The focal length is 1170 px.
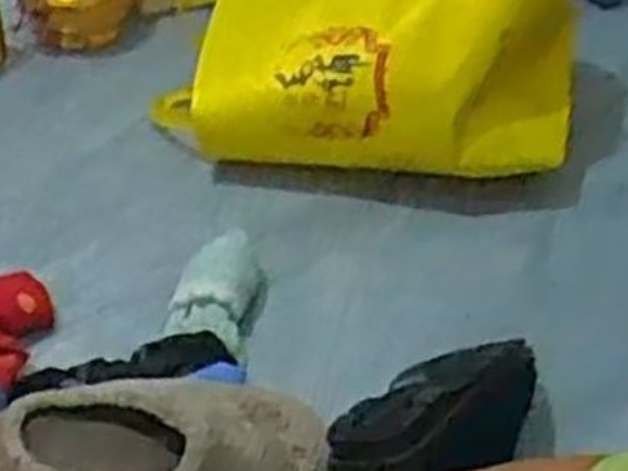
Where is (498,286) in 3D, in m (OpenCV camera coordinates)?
(0.179, 0.051, 1.150)

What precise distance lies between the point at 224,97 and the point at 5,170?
0.770 ft

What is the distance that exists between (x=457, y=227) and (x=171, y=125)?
1.033 ft

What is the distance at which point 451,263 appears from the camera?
3.794 ft

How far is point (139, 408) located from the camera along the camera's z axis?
87.2 centimetres

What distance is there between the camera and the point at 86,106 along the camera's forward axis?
1352mm

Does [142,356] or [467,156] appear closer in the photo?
[142,356]

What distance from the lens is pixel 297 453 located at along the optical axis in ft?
2.905

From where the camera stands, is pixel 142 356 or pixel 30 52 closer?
pixel 142 356

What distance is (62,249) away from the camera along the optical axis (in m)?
1.104

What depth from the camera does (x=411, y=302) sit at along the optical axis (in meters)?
1.126

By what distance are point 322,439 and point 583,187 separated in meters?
0.503

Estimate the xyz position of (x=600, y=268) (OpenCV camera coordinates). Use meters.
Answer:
(0.287, 0.034, 1.192)

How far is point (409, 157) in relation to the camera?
118.2 centimetres

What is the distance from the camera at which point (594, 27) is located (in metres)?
1.454

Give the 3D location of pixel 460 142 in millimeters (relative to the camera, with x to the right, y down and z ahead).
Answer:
(145, -92, 1179)

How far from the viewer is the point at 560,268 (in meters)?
1.183

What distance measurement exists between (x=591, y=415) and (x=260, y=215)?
14.69 inches

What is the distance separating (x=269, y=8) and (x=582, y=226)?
0.390 m

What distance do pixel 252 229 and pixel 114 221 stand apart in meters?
0.136

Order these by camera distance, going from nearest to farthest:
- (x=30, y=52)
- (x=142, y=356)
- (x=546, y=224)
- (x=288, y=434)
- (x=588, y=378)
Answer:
(x=288, y=434)
(x=142, y=356)
(x=588, y=378)
(x=546, y=224)
(x=30, y=52)

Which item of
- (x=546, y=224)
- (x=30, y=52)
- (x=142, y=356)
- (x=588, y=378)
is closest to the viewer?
(x=142, y=356)

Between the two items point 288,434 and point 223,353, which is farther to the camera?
point 223,353
